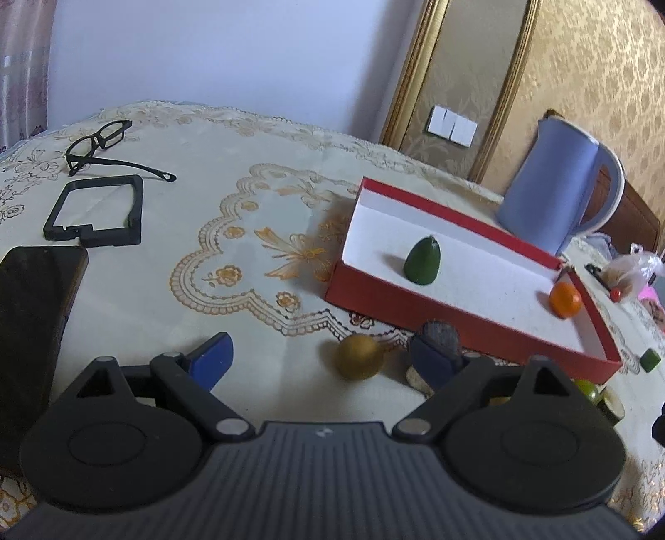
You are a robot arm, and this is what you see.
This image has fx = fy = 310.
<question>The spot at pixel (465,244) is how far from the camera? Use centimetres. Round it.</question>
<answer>35</answer>
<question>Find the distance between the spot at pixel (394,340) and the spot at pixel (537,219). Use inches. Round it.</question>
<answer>16</answer>
